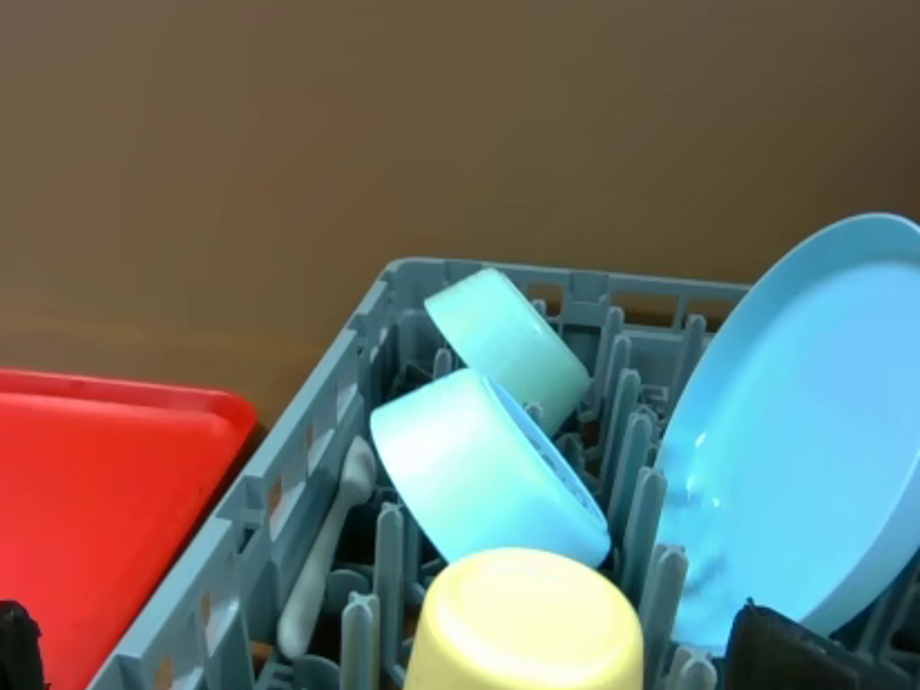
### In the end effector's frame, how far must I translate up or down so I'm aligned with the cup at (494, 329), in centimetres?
The up/down move of the end effector in its own frame that lines it up with the cup at (494, 329) is 7.5 centimetres down.

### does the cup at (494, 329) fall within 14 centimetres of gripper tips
no

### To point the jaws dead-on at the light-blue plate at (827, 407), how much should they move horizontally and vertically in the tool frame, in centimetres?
The gripper should go 18.5 centimetres to the right and 6.7 centimetres down.

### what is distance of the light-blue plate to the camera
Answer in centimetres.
Its depth is about 30.1 centimetres.

